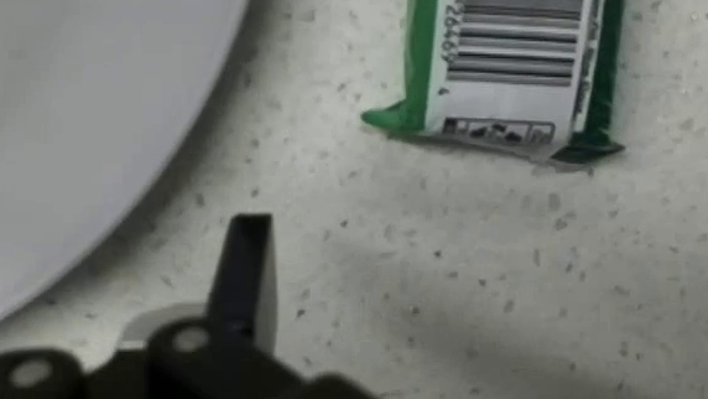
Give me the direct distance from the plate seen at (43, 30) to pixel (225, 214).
0.06 m
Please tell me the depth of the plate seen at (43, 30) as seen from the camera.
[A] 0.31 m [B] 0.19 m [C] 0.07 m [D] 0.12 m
[B]
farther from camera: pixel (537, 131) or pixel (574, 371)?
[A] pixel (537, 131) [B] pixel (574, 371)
[B]
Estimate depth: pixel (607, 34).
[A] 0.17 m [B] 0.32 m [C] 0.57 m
[A]
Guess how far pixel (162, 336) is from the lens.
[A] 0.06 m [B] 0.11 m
[B]
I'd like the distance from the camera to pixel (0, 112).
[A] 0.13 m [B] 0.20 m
[B]
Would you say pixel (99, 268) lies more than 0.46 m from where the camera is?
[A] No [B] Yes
[A]
